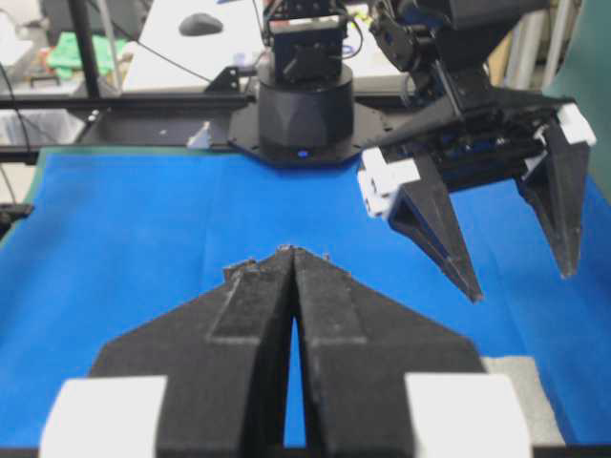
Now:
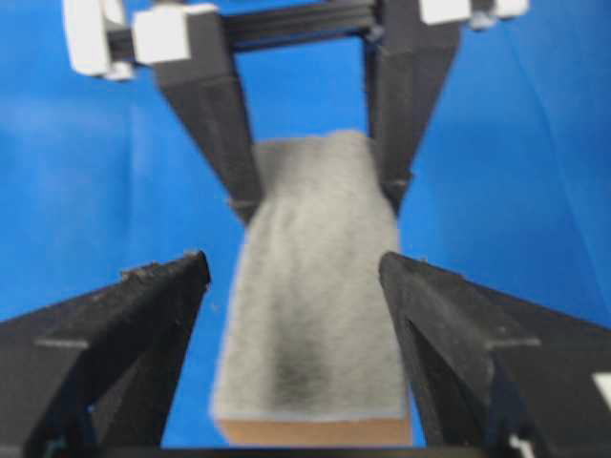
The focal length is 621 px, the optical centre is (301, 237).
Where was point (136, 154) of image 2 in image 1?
[203, 256]
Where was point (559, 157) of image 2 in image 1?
[507, 282]
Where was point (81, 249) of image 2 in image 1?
[158, 308]
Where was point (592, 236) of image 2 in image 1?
[527, 329]
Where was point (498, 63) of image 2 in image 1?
[466, 225]
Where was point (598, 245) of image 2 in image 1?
[531, 335]
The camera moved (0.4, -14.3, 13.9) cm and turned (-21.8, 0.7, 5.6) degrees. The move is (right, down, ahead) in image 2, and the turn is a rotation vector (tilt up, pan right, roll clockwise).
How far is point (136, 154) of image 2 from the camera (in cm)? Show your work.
Same point in image 1: (203, 256)
Lens distortion: small
Corrected for the turn = (203, 256) rotated by (21.8, -0.7, -5.6) degrees = (179, 21)
Parallax in y = 21 − 154 = -133 px
Pixels from centre = 21 − 237 = -216 px
Depth = (focal length × move down − pixels from centre × move ahead) / parallax = (621 × (-14.3) − (-216) × 13.9) / (-133) = (-8880.3 − (-3002.4)) / (-133) = -5877.9 / (-133) = 44.2 cm
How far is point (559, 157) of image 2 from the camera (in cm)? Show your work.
Same point in image 1: (507, 282)
Lens distortion: small
Corrected for the turn = (507, 282) rotated by (21.8, -0.7, -5.6) degrees = (501, 18)
Parallax in y = 18 − 157 = -139 px
Pixels from centre = 18 − 237 = -219 px
Depth = (focal length × move down − pixels from centre × move ahead) / parallax = (621 × (-14.3) − (-219) × 13.9) / (-139) = (-8880.3 − (-3044.1)) / (-139) = -5836.2 / (-139) = 42.0 cm
